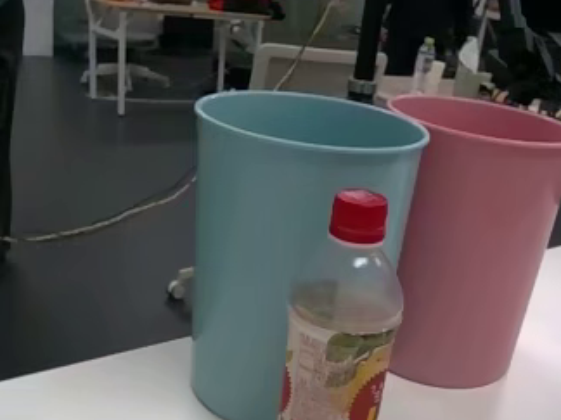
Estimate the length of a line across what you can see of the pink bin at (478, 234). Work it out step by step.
Physical size ≈ 26.5 cm
Edge pixels: (484, 101), (484, 386)
Apparent size = 386 − 101 = 285 px
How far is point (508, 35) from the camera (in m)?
0.96
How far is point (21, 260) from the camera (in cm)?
255.0
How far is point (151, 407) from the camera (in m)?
0.52
